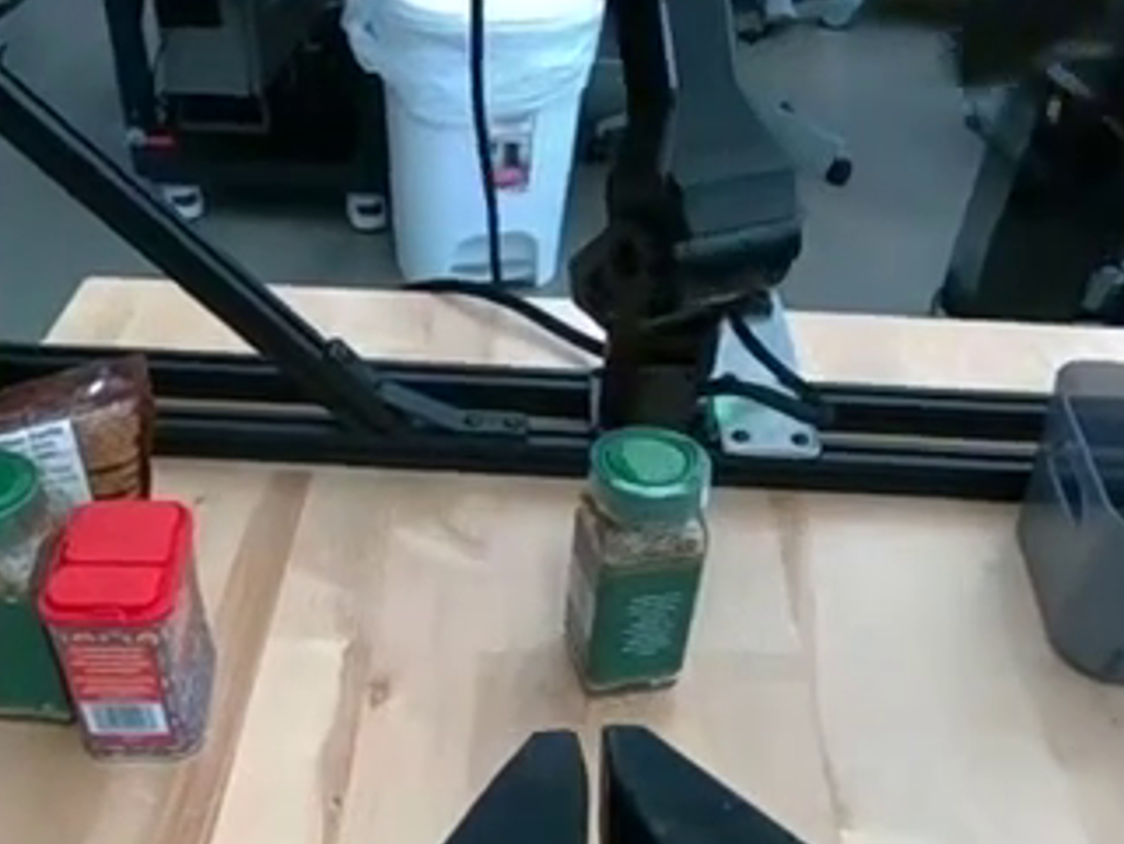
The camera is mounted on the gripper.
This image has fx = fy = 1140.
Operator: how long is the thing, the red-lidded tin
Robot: Around 9.9 cm
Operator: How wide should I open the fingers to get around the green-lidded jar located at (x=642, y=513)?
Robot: Around 4.8 cm
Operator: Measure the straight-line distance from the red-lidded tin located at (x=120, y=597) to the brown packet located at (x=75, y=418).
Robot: Around 8.4 cm
